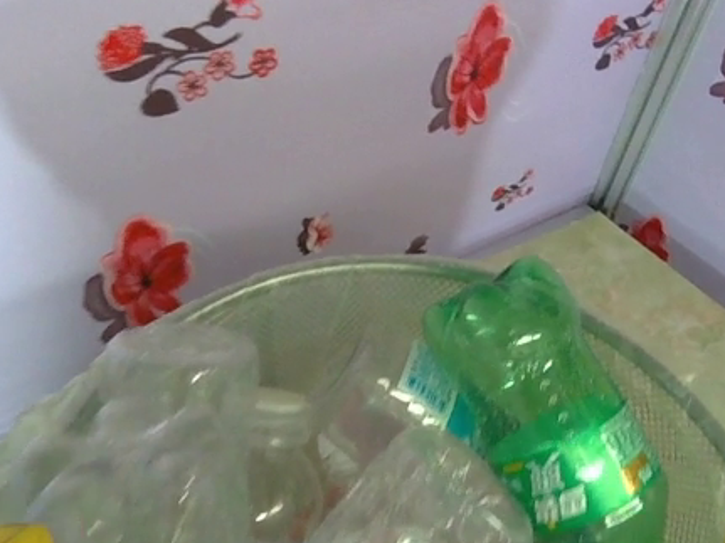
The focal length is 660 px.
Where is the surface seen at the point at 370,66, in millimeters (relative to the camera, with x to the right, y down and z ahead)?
(7, -159, 525)

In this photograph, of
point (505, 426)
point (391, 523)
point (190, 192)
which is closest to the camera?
point (391, 523)

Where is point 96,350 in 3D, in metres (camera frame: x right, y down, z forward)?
(-0.215, 0.065, 0.536)

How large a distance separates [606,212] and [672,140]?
0.124m

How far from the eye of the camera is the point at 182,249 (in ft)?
1.725

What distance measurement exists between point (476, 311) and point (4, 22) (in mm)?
297

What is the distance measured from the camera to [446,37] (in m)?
0.555

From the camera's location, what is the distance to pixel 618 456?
0.238 metres

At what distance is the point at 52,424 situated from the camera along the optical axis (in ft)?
0.741

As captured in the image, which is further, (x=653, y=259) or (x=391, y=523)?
(x=653, y=259)

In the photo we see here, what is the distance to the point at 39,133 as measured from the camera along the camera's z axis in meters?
0.408

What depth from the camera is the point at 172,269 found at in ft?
1.748

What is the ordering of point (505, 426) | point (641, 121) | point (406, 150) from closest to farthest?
point (505, 426)
point (406, 150)
point (641, 121)

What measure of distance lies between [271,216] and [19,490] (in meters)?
0.374

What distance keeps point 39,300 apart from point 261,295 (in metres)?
0.262

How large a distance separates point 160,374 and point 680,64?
2.324ft

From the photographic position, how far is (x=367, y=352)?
0.309 m

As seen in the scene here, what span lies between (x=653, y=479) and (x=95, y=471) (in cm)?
19.9

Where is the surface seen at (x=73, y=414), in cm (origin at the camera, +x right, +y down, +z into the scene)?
(-10.1, 5.0, 23.0)

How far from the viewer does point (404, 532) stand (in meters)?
0.227

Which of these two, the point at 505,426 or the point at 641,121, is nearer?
the point at 505,426

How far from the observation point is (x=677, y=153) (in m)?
0.782

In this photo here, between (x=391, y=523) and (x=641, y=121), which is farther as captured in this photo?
(x=641, y=121)
